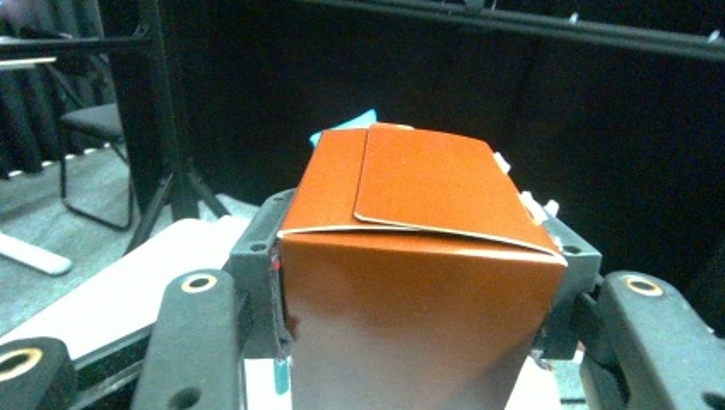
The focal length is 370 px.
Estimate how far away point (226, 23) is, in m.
1.220
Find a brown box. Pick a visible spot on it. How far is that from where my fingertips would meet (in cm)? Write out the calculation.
Where the fingertips would meet: at (395, 212), depth: about 11.2 cm
Brown box: at (424, 263), depth: about 7.0 cm
Ahead = object depth - fingertip depth = 7.0 - 11.2 = -4.2 cm
Right of the fingertips: about 0.2 cm
Down from the fingertips: about 0.9 cm
Distance = sqrt(ahead^2 + right^2 + down^2) = sqrt((-4.2)^2 + 0.2^2 + 0.9^2) = 4.3 cm
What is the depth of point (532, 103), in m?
1.040
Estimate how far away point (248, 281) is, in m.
0.075
